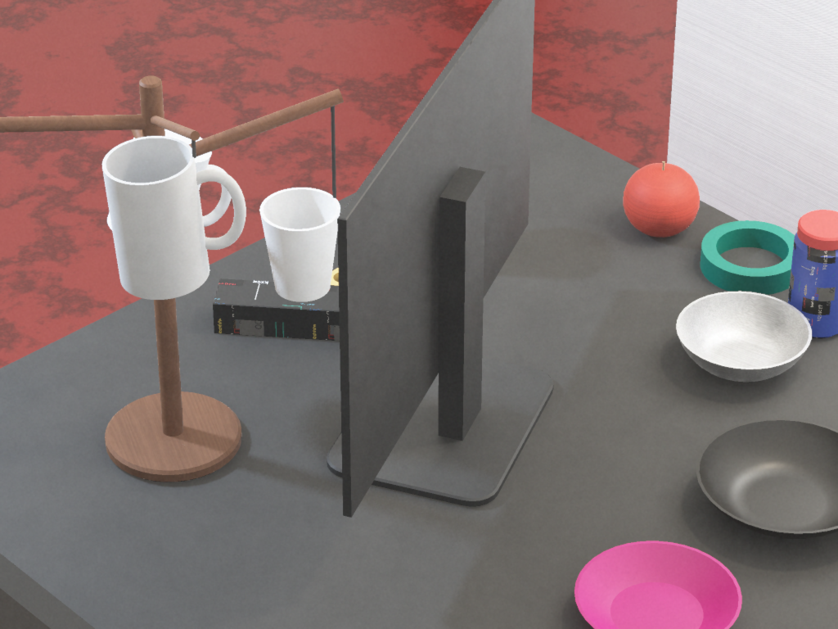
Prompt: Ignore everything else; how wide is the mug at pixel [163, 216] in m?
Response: 0.11 metres

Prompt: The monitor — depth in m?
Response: 2.45 metres

